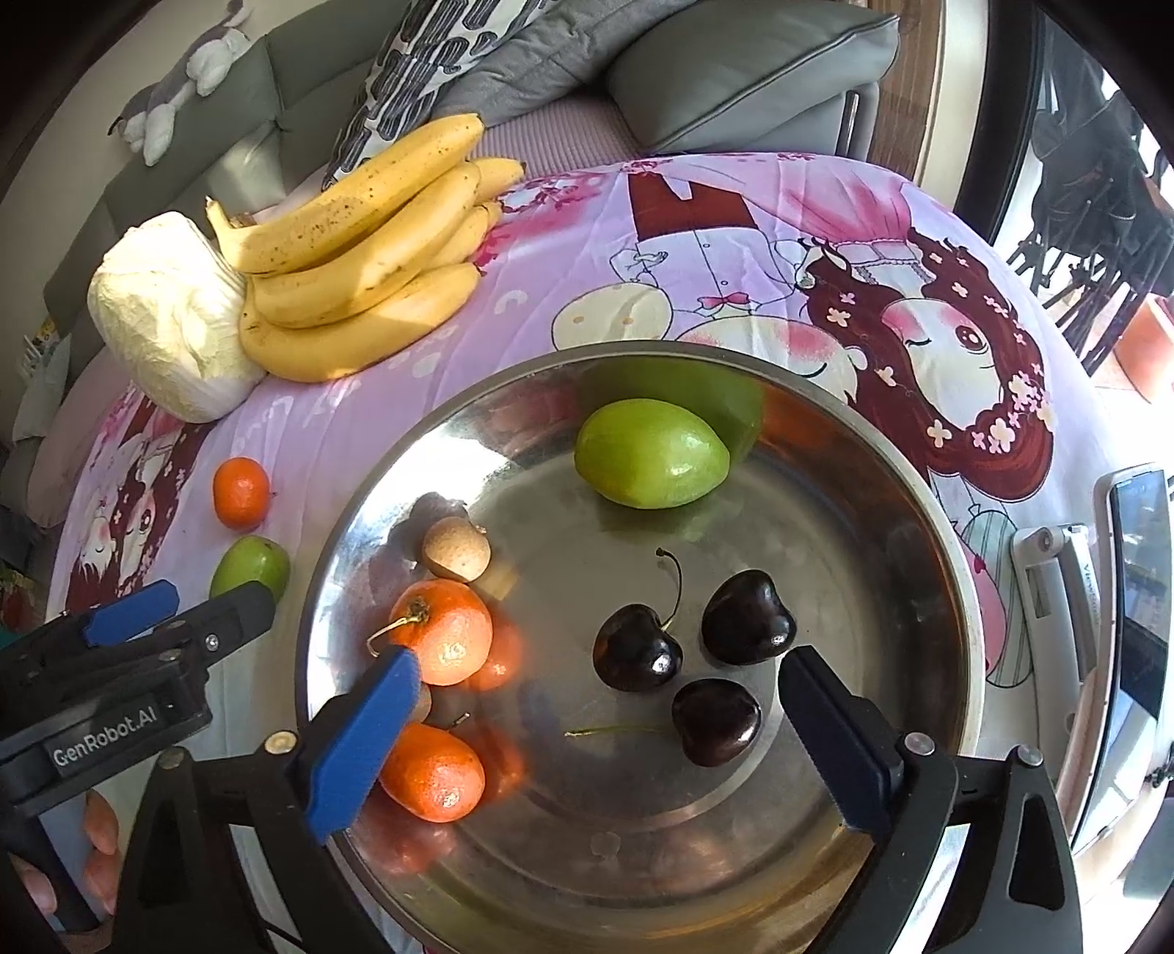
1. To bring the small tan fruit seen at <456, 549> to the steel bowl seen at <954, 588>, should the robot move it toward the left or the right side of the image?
right
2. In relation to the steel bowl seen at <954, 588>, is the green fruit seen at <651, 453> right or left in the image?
left
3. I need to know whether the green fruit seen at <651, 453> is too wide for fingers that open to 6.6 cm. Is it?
no
